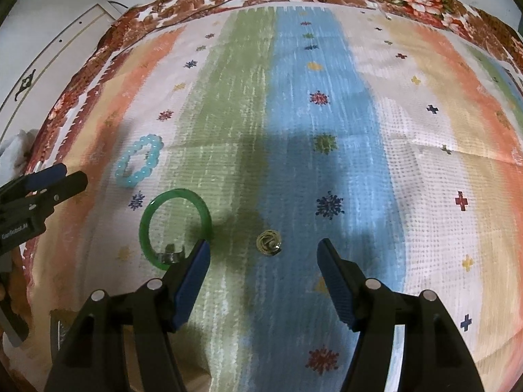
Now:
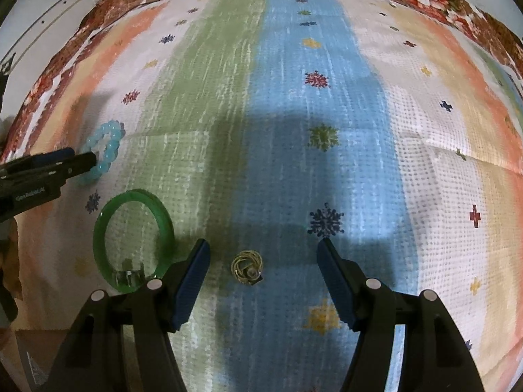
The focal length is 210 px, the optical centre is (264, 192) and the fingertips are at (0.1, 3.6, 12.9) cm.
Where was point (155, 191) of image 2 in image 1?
[194, 189]
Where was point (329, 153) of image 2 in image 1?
[330, 155]
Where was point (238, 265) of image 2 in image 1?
[262, 241]
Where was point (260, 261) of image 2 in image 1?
[279, 238]
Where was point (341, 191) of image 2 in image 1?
[340, 182]
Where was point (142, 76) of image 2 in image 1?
[173, 97]
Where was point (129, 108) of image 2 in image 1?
[165, 124]
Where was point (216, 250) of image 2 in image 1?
[245, 230]
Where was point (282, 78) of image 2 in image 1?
[291, 98]
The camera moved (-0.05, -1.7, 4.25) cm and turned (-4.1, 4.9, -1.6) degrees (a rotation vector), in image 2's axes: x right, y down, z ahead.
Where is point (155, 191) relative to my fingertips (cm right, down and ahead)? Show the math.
Match in image 1: (194, 189)
Lens distortion: significant, but it mostly cancels in the depth
Without the rotation = (194, 189) rotated by (4.1, -4.9, 1.6) degrees = (173, 171)
Disparity in y = 171 - 191 = -20 px
Pixels from centre = 171 - 192 = -21 px
Depth = (focal length * move down - pixels from centre * move ahead) / disparity = (210 * (-1.7) - (-21) * 4.25) / (-20) = (-357 - (-89.25)) / (-20) = -267.75 / (-20) = 13.4 cm
Right of the camera ≈ -7.8 cm
Down from the camera ≈ -0.1 cm
From the fingertips = (right, down, depth) - fingertips = (-7.8, -0.1, 13.4) - (0.1, 3.6, 12.9) = (-7.9, -3.7, 0.5) cm
Between the fingers? no
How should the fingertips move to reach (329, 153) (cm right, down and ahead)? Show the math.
Match in image 1: (330, 155)
Lens distortion: small
Without the rotation = (330, 155) rotated by (4.1, -4.9, 1.6) degrees = (313, 142)
Disparity in x = 313 - 329 = -16 px
Pixels from centre = 313 - 264 = 49 px
Depth = (focal length * move right - pixels from centre * move ahead) / disparity = (210 * (-0.05) - 49 * 4.25) / (-16) = (-10.5 - 208.25) / (-16) = -218.75 / (-16) = 13.7 cm
Right of the camera ≈ 4.4 cm
Down from the camera ≈ -2.6 cm
From the fingertips = (right, down, depth) - fingertips = (4.4, -2.6, 13.7) - (0.1, 3.6, 12.9) = (4.3, -6.2, 0.8) cm
Between the fingers? no
